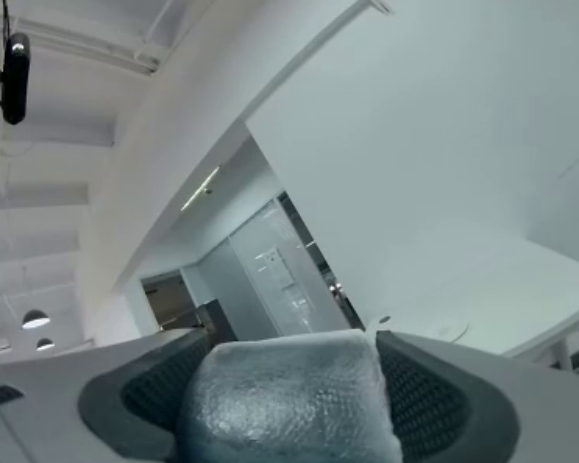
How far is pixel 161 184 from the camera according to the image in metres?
1.976

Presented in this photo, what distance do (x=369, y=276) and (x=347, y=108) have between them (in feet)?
2.855

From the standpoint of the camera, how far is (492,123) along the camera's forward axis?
2.473ft

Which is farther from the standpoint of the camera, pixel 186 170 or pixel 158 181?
pixel 158 181

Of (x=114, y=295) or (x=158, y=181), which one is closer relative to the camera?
(x=158, y=181)

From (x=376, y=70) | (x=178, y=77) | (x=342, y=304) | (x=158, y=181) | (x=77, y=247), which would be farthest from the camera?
(x=77, y=247)

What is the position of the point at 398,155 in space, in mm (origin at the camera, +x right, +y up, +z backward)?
(508, 352, -997)

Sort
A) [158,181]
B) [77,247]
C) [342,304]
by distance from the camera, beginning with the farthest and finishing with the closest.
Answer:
[77,247], [342,304], [158,181]

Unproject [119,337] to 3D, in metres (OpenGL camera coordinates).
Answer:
(-3.938, -2.512, -4.539)

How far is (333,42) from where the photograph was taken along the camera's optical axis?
104.4 cm

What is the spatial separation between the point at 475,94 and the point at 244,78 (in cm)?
129.9

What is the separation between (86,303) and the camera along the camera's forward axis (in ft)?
16.871

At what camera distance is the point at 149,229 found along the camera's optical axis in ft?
7.321

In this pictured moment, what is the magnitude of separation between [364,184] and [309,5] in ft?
3.628

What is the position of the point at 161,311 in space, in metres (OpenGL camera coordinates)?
(-2.797, -1.769, -4.676)

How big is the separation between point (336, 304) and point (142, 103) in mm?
3931

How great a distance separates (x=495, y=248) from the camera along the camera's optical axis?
83.0 centimetres

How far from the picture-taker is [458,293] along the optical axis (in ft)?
2.614

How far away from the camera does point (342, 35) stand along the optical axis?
39.74 inches

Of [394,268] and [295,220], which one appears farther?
[295,220]

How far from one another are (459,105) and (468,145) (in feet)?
0.613

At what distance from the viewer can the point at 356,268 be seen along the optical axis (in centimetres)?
119.3

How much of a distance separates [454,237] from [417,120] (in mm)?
556
